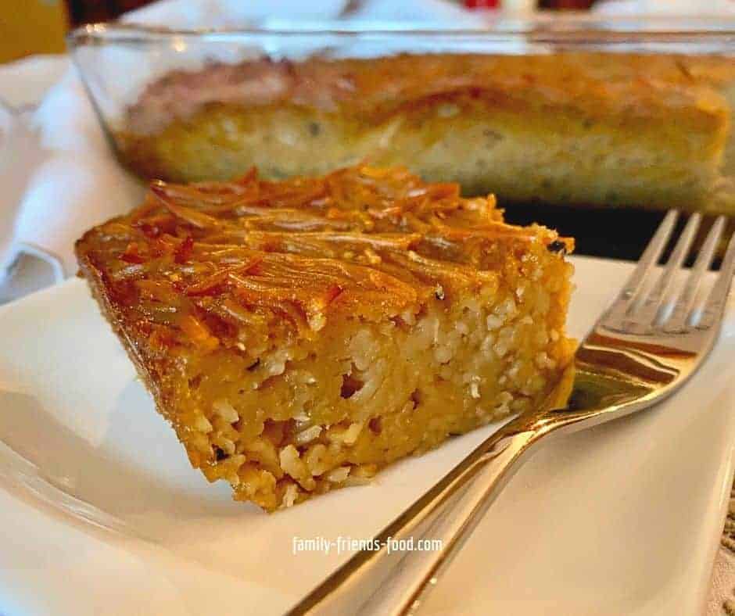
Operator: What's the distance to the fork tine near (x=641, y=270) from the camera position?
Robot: roughly 25.3 centimeters
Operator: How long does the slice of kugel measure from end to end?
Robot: roughly 8.2 centimeters
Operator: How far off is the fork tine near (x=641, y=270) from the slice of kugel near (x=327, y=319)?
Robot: roughly 8.4 centimeters
